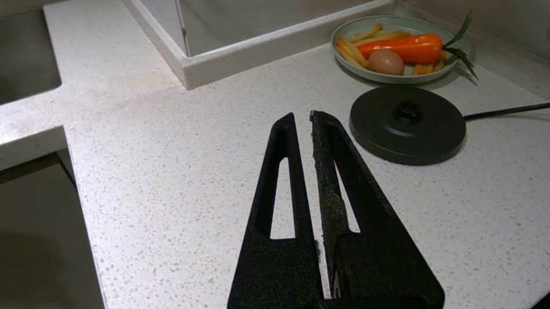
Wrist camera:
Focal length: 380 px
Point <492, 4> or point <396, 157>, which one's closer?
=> Point <396, 157>
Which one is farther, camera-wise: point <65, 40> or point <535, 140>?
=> Point <65, 40>
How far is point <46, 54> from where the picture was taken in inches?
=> 34.7 inches
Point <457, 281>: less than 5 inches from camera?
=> No
